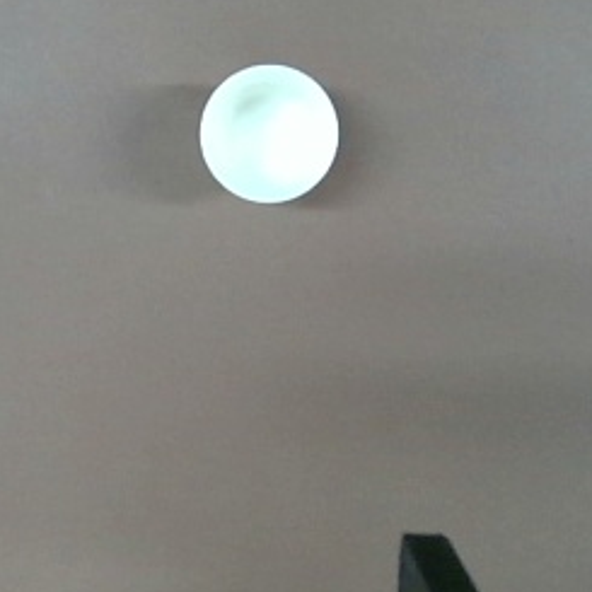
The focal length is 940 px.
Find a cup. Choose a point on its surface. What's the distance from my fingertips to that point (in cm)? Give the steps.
Where the fingertips would meet: pixel (122, 584), depth: about 16.4 cm
Cup: pixel (267, 122), depth: about 57.4 cm
Ahead = object depth - fingertip depth = 57.4 - 16.4 = 41.0 cm
Right of the fingertips: about 6.2 cm
Down from the fingertips: about -12.8 cm
Distance = sqrt(ahead^2 + right^2 + down^2) = sqrt(41.0^2 + 6.2^2 + (-12.8)^2) = 43.4 cm
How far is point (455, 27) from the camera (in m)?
0.599
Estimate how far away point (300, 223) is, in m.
0.614
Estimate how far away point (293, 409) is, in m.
0.625
